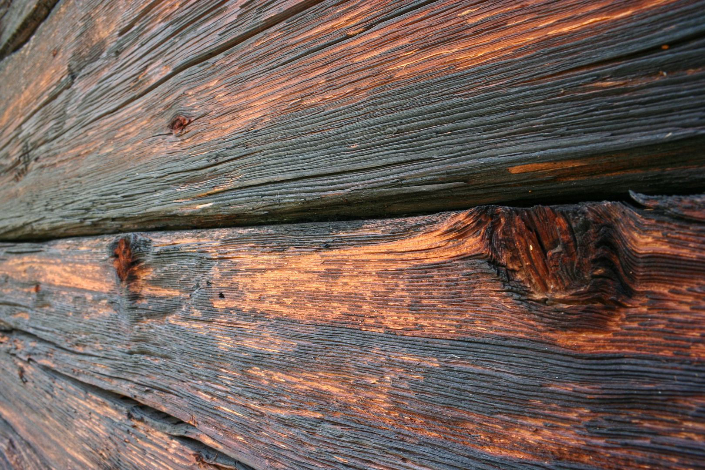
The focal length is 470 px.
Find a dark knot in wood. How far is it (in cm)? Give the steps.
Location: (122, 259)
Endpoints: (122, 238), (123, 282)
Apparent size = sqrt((123 - 122)^2 + (282 - 238)^2) = 44 px
Real size: about 3.8 cm
Depth = focal length * real size / apparent size = 470 * 3.8 / 44 = 40.6 cm
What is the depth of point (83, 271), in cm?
45.7
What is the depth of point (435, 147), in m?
0.264
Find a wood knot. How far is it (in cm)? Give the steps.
Location: (129, 256)
Endpoints: (120, 281), (136, 235)
Apparent size = sqrt((136 - 120)^2 + (281 - 235)^2) = 49 px
Real size: about 4.2 cm
Depth = focal length * real size / apparent size = 470 * 4.2 / 49 = 40.3 cm
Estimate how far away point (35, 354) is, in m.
0.518
